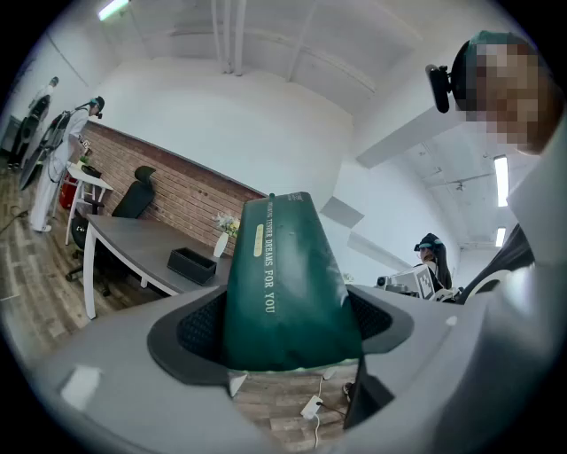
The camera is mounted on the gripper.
Of the spot at (229,257) and the container at (190,265), which sits deeper in the scene?
Answer: spot at (229,257)
distance camera the spot at (273,152)
Answer in centimeters. No need to be exact.
Answer: 118
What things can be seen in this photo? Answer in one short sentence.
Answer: There is a green packet, a desk, a black tray, a vase of flowers, an office chair, a brick wall, ceiling lights and several people.
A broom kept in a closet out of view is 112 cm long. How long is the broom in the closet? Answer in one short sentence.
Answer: The broom is 112 cm long.
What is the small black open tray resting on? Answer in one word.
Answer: Desk
Let me know the depth of the packet at (284,283). Answer in centimeters. No need to be exact.
Answer: 8
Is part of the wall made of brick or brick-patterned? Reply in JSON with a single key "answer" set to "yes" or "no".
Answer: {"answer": "yes"}
Find the distance between the spot at (350,305) and the camera. Answer in centimeters. No need to be exact.
Answer: 8
